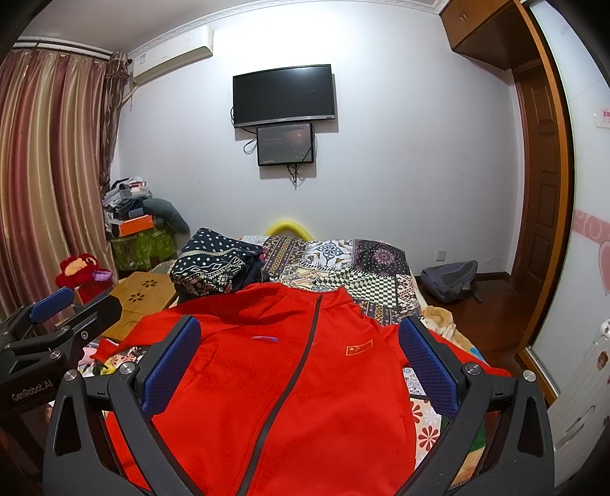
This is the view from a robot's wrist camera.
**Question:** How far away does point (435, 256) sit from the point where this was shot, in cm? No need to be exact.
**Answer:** Somewhere near 166 centimeters.

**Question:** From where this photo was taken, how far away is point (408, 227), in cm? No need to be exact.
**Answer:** 162 centimeters, roughly.

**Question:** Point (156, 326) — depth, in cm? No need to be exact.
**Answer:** It's roughly 51 centimeters from the lens.

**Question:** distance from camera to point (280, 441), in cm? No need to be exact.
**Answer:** It's about 21 centimeters away.

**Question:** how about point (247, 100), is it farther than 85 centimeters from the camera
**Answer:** yes

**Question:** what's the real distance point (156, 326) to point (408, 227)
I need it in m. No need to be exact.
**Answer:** I'd say 1.68 meters.

